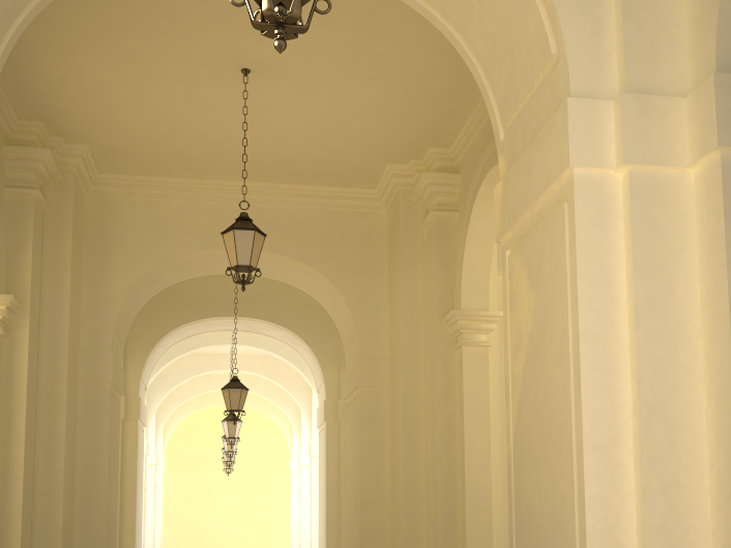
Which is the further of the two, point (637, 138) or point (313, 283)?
point (313, 283)

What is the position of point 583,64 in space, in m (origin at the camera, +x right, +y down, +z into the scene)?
(1.30, -1.23, 5.63)

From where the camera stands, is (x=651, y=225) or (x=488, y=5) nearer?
(x=651, y=225)

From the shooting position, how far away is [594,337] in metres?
5.18

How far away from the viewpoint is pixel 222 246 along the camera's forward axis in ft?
45.2

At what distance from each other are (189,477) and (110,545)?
86.0 feet

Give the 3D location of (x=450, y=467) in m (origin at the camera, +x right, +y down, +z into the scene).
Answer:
(1.12, 2.52, 11.61)

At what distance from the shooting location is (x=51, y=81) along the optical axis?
35.9 ft

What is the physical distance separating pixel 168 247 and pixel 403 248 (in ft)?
11.4

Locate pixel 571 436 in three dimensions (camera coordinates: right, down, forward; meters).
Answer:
(1.20, 0.94, 5.18)

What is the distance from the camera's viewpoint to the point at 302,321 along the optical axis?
18.3 meters

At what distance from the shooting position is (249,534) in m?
38.1

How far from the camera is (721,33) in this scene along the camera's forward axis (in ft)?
17.5

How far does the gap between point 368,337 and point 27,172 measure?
5181 mm

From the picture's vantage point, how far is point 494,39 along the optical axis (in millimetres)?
6589

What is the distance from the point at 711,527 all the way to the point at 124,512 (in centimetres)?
1386

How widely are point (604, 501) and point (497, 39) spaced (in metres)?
3.32

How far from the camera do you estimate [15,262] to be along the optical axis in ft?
37.7

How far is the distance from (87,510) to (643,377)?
9579mm

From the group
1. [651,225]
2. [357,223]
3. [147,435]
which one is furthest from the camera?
[147,435]

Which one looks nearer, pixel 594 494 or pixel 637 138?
pixel 594 494

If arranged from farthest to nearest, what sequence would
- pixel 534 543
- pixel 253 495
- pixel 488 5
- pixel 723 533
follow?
pixel 253 495
pixel 488 5
pixel 534 543
pixel 723 533

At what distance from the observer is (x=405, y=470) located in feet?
40.3
